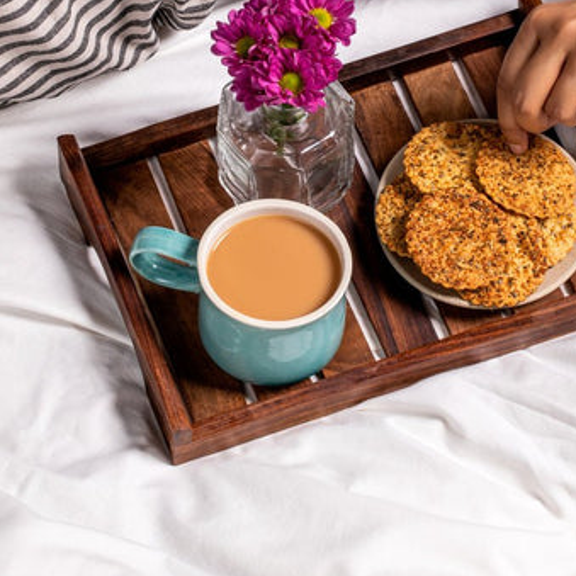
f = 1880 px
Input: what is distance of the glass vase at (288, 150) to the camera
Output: That's 4 ft.
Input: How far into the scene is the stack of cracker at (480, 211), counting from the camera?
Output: Somewhere near 4 ft.
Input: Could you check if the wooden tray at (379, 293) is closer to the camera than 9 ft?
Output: Yes
